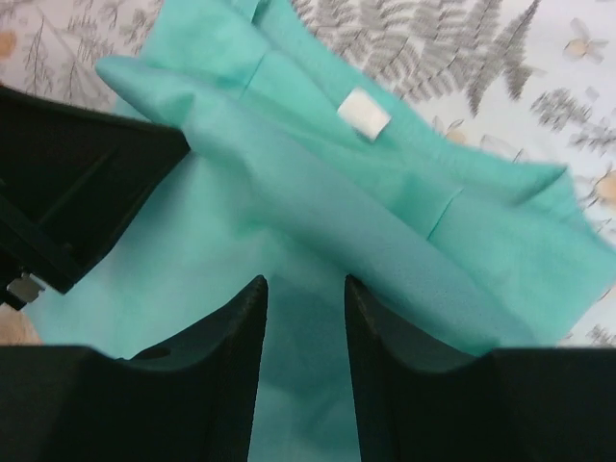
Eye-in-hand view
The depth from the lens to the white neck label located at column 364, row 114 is 7 inches.
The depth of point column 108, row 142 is 6 inches.
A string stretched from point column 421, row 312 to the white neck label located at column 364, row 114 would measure 4 inches.
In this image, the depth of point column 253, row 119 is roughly 6 inches.
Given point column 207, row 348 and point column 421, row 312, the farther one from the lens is point column 421, row 312.
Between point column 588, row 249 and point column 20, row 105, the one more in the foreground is point column 20, row 105.
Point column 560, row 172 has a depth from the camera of 7 inches.
